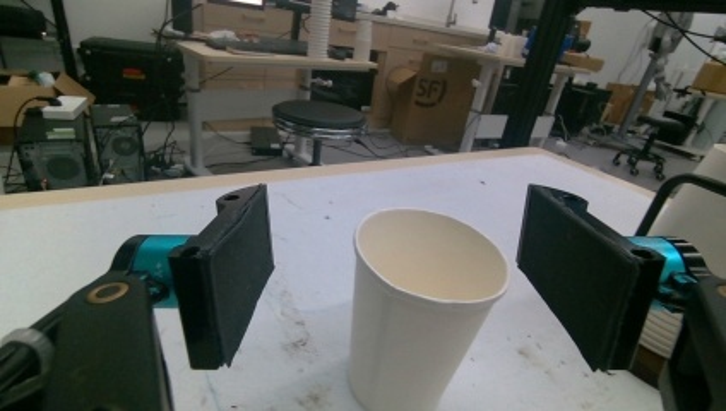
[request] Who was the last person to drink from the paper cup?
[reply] The photo can't tell me that.
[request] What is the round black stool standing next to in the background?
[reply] It stands near a cardboard box on the floor.
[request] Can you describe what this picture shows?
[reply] A white paper cup stands on a white tabletop between two black gripper fingers, with a cluttered workshop or lab behind it.
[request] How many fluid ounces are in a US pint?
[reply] 16 fluid ounces.
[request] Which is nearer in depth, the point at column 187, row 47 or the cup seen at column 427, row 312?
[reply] The cup seen at column 427, row 312
